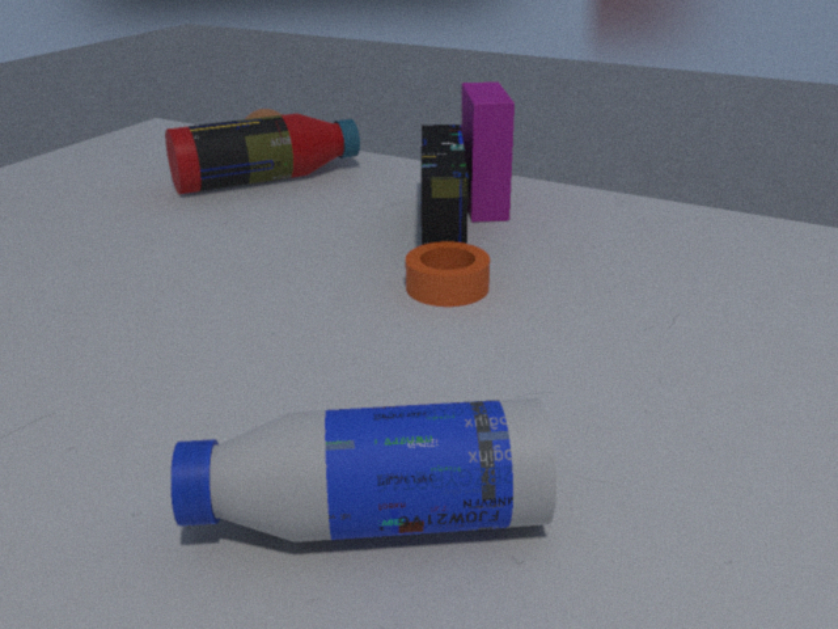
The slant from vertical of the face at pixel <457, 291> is 0°.
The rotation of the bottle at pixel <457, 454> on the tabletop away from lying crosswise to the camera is 5°.
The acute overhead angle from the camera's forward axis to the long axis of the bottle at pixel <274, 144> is 66°.
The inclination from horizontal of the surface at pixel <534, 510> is 80°.
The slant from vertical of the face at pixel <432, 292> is 0°.
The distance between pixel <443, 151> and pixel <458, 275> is 0.116 meters.
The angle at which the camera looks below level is 28°.
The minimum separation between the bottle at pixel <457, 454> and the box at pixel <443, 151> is 0.205 meters.
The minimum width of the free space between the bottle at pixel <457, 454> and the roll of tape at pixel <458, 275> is 0.149 meters.
